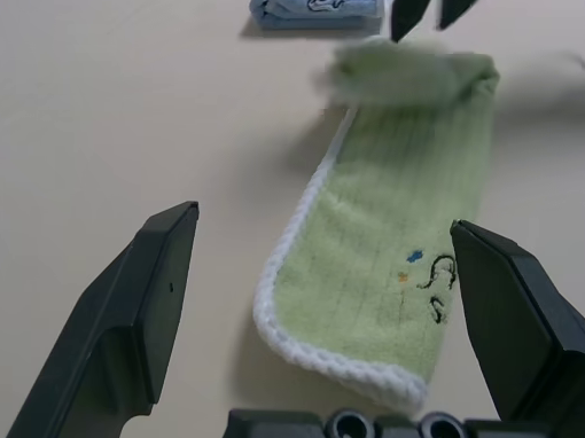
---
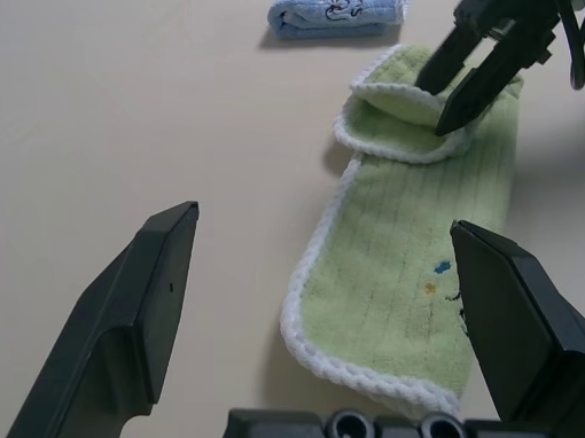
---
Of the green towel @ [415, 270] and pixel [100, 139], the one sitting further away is pixel [100, 139].
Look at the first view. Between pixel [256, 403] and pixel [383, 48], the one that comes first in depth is pixel [256, 403].
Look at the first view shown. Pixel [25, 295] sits 29.0cm from the camera.
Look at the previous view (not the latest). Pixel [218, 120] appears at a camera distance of 39.4cm.
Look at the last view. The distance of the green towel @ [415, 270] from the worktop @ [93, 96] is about 37.2cm.
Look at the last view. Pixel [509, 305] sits 9.7cm from the camera.
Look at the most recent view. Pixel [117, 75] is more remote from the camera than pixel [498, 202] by 17.0cm.
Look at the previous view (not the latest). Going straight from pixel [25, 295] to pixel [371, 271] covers 22.1cm.
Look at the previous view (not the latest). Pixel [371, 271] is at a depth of 28.1cm.
